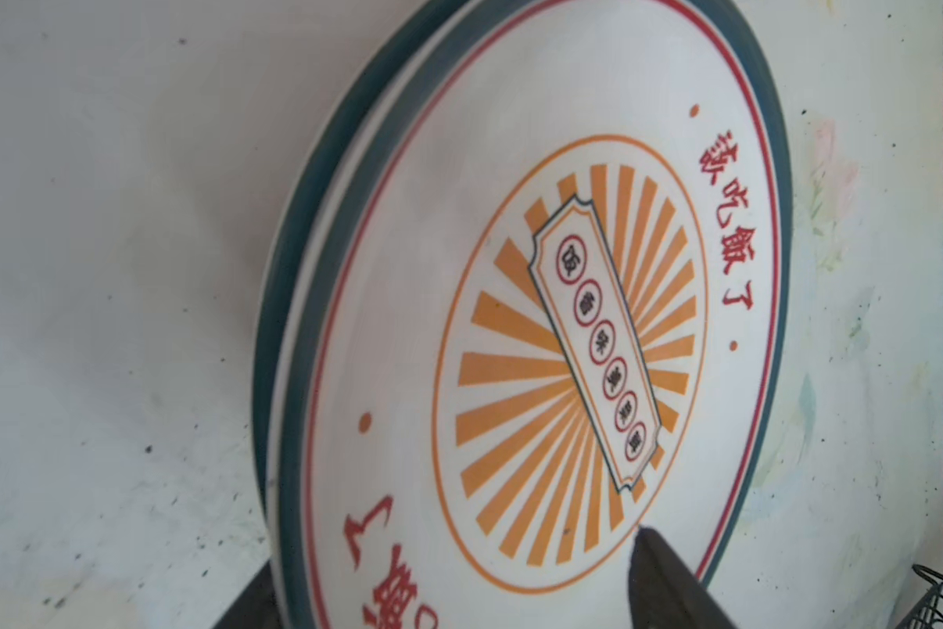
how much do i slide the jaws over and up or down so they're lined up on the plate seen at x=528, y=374 0.014 metres to the right, then 0.006 metres up
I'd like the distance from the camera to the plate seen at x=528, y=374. 0.131 metres
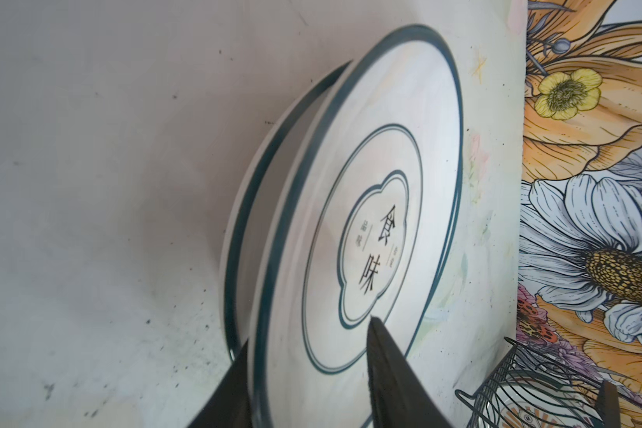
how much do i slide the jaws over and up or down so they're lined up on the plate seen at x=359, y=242 0.021 metres to the right, then 0.007 metres up
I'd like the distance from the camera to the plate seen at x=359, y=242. 0.129 metres
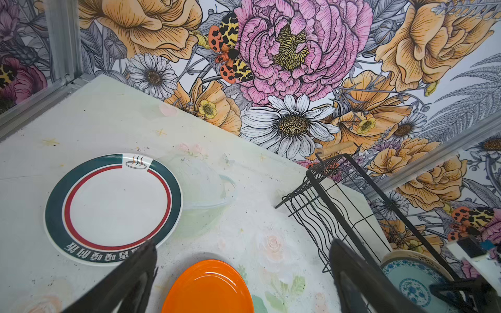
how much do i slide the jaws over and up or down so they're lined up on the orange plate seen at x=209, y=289 0.056 metres to the left, then 0.240 metres down
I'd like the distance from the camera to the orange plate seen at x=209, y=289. 0.296 metres
